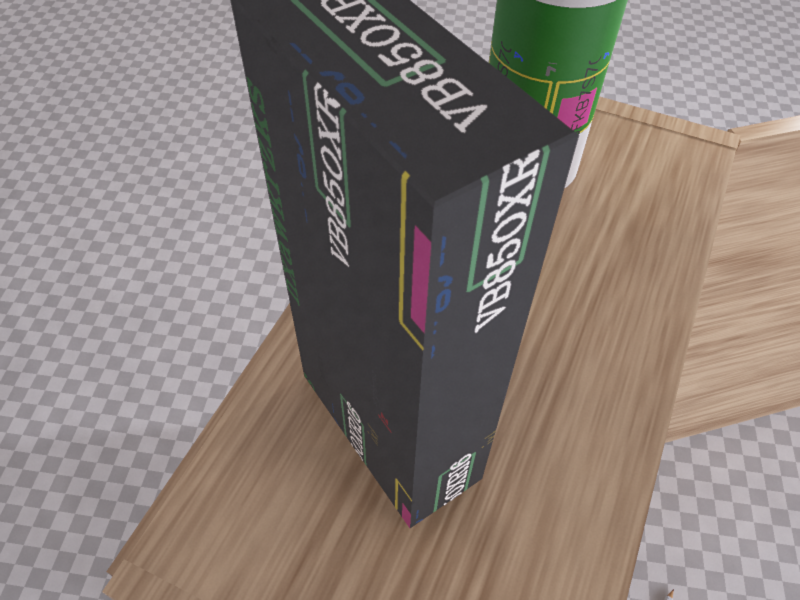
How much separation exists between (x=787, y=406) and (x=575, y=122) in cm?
68.7

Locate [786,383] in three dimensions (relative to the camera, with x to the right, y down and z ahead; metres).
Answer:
(0.446, 0.096, 0.797)

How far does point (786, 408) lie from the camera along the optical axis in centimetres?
87.3

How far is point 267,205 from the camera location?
3.551ft

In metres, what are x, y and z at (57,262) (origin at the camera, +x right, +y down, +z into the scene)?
(-0.500, -0.055, 1.009)

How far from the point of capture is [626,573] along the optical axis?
271mm

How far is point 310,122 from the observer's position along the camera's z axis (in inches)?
6.44

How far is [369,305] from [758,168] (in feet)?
1.193

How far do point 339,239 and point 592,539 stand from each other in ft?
0.569

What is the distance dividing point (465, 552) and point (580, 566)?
45 millimetres

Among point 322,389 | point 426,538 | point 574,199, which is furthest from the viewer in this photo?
point 574,199

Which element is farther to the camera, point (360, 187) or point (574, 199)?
point (574, 199)

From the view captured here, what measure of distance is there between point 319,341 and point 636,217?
212mm

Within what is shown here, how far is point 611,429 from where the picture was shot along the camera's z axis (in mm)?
307

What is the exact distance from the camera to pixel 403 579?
0.268 metres

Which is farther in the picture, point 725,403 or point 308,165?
point 725,403

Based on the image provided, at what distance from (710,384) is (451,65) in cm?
67.5

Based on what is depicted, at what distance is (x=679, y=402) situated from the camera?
0.751m

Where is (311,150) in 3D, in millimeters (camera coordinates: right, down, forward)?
(-22, -37, 172)

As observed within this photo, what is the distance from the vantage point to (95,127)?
3.892ft

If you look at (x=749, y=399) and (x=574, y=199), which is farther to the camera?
(x=749, y=399)

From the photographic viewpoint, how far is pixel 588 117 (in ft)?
1.178

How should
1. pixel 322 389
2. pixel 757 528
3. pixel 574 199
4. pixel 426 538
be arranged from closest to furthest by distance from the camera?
pixel 426 538, pixel 322 389, pixel 574 199, pixel 757 528
